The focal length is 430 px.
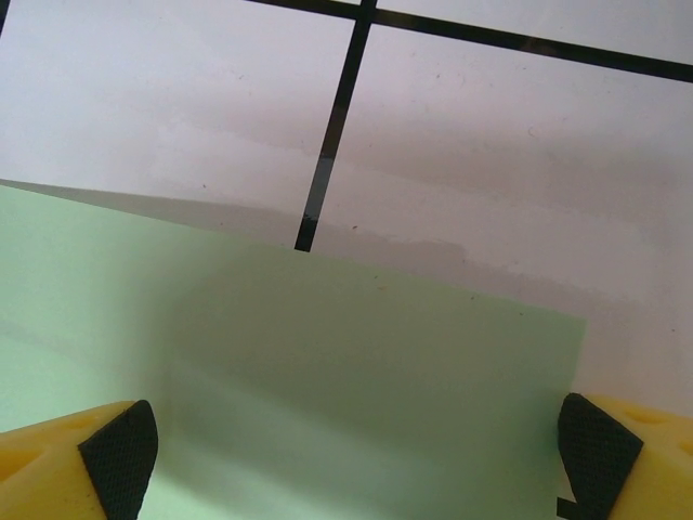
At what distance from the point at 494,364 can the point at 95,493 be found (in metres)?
0.08

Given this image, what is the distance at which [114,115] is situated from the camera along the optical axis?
0.363 feet

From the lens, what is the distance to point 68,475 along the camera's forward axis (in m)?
0.07

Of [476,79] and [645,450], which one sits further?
[476,79]

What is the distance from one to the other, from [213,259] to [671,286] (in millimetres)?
104

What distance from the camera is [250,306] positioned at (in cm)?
10.4

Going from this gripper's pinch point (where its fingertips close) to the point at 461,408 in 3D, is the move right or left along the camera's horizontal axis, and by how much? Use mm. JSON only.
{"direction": "right", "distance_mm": 24}

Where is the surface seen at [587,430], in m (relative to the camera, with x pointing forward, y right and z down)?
(0.082, 0.047, 0.032)

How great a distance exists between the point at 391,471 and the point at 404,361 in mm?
25

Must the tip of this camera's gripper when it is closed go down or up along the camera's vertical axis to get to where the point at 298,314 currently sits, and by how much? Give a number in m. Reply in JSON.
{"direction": "up", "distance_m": 0.022}

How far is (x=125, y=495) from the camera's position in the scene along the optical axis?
84 millimetres

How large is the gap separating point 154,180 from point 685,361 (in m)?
0.13

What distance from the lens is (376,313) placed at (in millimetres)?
100

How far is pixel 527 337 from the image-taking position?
0.10 m

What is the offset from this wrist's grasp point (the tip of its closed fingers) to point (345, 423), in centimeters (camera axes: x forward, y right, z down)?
(0.6, -0.2, 0.2)

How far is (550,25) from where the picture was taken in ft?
0.32

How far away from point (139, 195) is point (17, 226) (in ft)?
0.12

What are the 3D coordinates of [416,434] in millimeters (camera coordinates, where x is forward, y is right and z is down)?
(97, 16, 39)

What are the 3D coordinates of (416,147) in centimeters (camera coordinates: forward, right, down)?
(10.0, 1.6, -2.7)

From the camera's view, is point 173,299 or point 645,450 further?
point 173,299

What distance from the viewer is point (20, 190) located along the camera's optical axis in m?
0.11

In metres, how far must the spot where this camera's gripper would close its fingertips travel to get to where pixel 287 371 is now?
0.02

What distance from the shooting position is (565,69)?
9.7 centimetres

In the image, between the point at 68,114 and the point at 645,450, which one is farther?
the point at 68,114

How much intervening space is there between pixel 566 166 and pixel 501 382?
0.05 m
